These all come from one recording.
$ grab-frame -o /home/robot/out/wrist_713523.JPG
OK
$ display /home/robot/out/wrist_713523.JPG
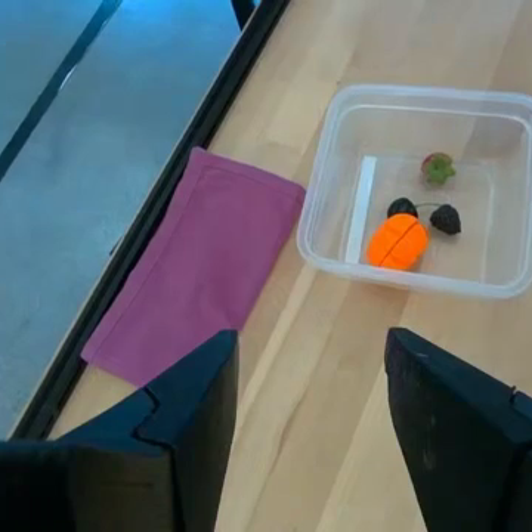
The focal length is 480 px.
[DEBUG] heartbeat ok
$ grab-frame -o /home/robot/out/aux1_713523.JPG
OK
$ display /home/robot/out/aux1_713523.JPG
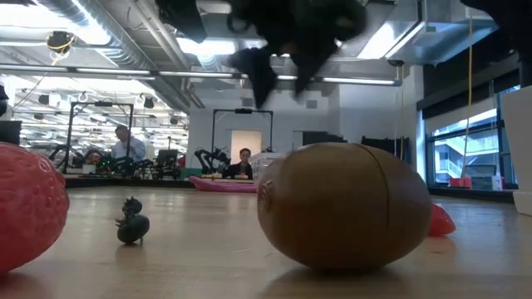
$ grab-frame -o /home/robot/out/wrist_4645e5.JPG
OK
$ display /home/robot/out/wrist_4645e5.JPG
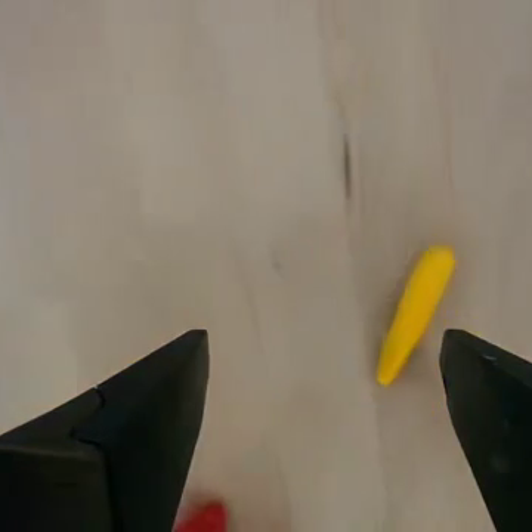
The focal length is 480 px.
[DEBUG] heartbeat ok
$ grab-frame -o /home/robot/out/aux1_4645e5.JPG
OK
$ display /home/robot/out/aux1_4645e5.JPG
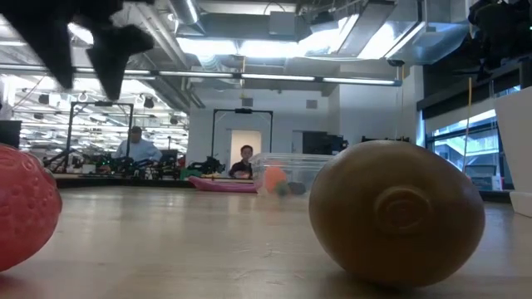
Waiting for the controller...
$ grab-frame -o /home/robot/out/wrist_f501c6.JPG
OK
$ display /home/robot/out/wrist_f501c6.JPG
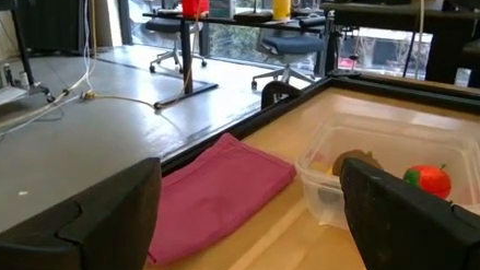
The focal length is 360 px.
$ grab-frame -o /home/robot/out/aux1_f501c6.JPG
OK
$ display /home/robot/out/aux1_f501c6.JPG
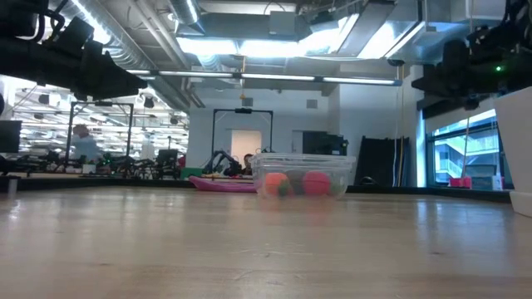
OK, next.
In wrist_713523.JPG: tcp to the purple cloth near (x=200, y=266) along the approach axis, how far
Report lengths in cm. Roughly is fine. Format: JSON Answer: {"estimate_cm": 31}
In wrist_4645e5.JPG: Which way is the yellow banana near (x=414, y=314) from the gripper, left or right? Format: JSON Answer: {"estimate": "right"}
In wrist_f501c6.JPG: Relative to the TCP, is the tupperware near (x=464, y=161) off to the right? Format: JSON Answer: {"estimate": true}
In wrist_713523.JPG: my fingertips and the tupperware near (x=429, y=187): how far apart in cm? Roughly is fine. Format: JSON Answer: {"estimate_cm": 36}
